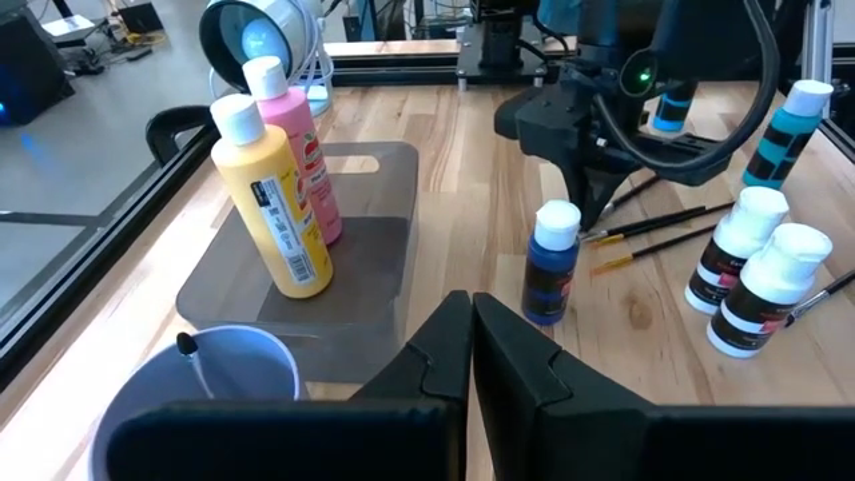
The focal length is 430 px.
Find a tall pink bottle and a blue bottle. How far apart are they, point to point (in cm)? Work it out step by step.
Tall pink bottle: at (283, 102), depth ≈ 31.7 cm
Blue bottle: at (553, 242), depth ≈ 27.4 cm
Offset across the image ≈ 21.3 cm
Depth offset = 31.7 - 27.4 = 4.3 cm
Straight-line distance = sqrt(offset across the image^2 + depth offset^2) = sqrt(21.3^2 + 4.3^2) = 21.7 cm
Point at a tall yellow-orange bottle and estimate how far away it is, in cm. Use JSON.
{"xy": [250, 154], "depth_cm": 27.1}
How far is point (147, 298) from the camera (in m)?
0.380
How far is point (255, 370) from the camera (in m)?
0.200
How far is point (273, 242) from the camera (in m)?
0.311
